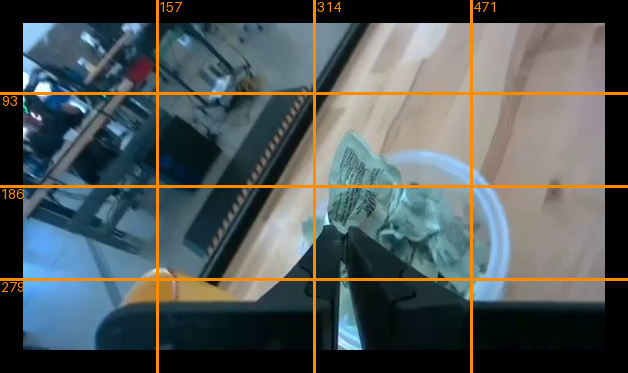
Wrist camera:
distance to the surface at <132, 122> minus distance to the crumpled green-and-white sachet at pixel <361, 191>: 2.57 meters
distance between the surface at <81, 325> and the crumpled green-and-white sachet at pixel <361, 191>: 3.34 meters
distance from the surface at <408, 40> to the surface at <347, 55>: 0.09 meters
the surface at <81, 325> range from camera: 2.50 meters
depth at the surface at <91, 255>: 3.18 meters
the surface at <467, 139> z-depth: 0.25 meters
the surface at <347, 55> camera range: 0.43 meters
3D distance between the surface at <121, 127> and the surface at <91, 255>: 1.56 meters
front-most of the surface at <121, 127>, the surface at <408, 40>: the surface at <408, 40>
